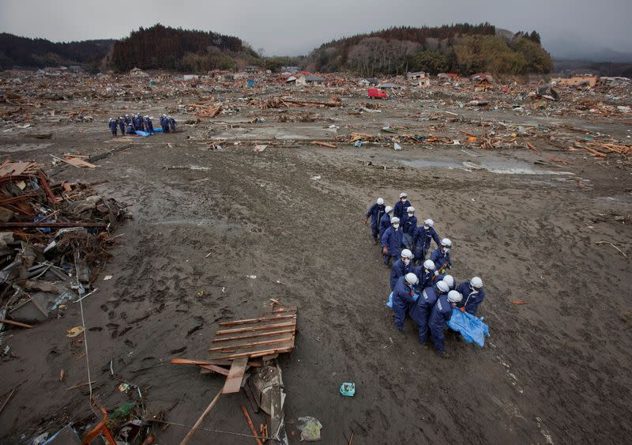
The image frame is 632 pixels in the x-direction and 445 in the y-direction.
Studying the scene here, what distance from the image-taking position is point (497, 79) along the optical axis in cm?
6688

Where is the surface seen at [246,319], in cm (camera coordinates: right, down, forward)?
(-126, 176, 519)

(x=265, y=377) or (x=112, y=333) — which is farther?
(x=112, y=333)

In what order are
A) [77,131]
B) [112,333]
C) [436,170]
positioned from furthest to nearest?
[77,131]
[436,170]
[112,333]

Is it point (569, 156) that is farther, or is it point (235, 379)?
point (569, 156)

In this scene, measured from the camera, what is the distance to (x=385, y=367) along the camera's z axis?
14.9ft

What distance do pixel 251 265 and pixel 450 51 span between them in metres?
89.4

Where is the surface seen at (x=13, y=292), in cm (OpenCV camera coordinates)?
(-565, 130, 535)

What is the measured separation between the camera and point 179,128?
20547mm

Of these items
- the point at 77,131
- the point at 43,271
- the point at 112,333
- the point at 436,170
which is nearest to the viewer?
the point at 112,333

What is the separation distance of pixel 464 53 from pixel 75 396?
91480mm

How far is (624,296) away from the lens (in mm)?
6117

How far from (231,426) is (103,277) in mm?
4610

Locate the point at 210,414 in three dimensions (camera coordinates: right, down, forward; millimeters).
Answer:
(-1414, 2574, 3846)

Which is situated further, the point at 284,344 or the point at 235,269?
the point at 235,269

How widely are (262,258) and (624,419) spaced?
663 cm

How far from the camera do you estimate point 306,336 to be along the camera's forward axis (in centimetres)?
505

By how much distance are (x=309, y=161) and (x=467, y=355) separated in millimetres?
11074

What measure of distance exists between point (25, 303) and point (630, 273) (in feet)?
41.8

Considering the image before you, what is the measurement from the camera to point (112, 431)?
3494 mm

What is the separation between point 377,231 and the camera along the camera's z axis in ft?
25.5

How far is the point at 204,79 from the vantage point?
2621 inches

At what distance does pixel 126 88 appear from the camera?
46625 millimetres
